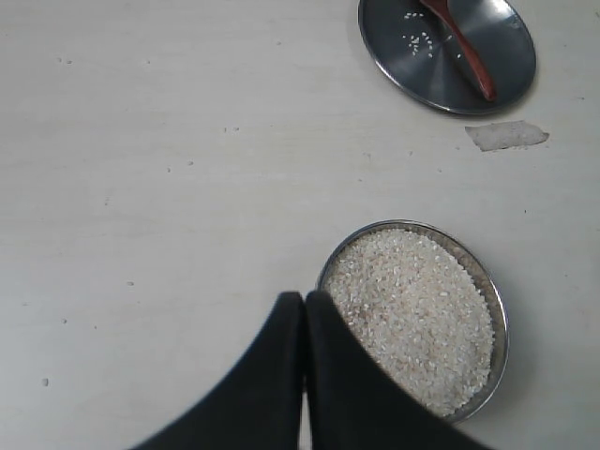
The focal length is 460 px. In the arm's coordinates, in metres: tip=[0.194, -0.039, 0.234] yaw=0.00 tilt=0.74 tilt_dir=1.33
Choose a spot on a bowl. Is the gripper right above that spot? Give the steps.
Bowl: pixel (414, 316)
Going straight down, the gripper lands at: (228, 358)
Error right in the picture ≈ 0.129 m
Error up in the picture ≈ 0.030 m
Picture right, in the arm's axes = (cos(yaw), sin(yaw)) = (cos(0.00), sin(0.00)) = (1.000, 0.000)
Picture up, in the arm's axes = (-sin(yaw), cos(yaw)) = (0.000, 1.000)
Move = error right × picture right + error up × picture up = 0.129 × (1.000, 0.000) + 0.030 × (0.000, 1.000) = (0.129, 0.030) m
Goal = tip + move = (0.194, -0.039) + (0.129, 0.030) = (0.323, -0.009) m
Distance to move = √(0.129² + 0.030²) = 0.132 m
Lined up (within 0.02 m)? 0.132 ≥ 0.02, so no
